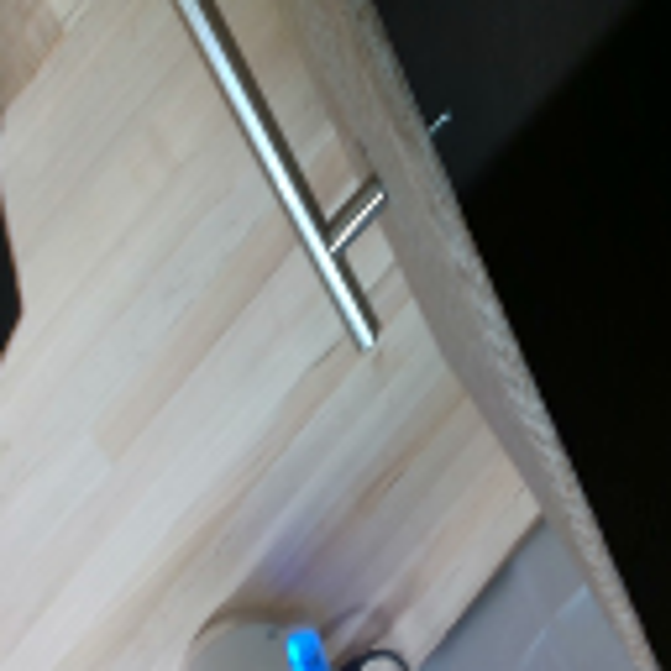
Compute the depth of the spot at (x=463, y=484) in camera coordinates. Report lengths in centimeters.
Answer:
66.4 centimeters
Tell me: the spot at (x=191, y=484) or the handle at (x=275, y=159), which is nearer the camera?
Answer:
the handle at (x=275, y=159)
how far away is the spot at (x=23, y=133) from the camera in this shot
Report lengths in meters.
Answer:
0.505 meters
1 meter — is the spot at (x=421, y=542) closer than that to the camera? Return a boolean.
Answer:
true
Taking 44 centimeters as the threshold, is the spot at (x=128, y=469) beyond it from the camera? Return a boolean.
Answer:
true
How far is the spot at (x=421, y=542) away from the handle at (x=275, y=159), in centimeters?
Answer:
50.6 centimeters
